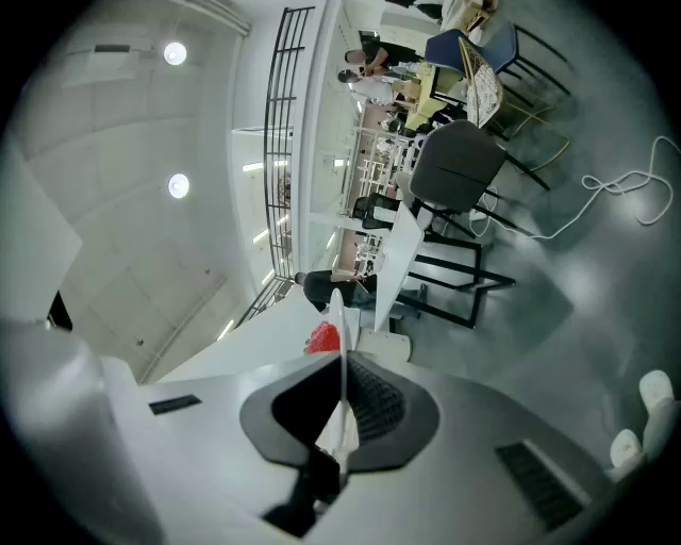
Which is the closer of the two, the point at column 262, row 227 or the point at column 441, row 320? Reply in plain English.

The point at column 441, row 320 is nearer the lens.

I want to know how far the point at column 485, row 224 is from the camera. A rough figure will do. Reply in plain English.

4 ft.

Quick one: the point at column 412, row 160 or the point at column 464, row 205, which is farther out from the camera? Reply in plain English.

The point at column 412, row 160 is further.

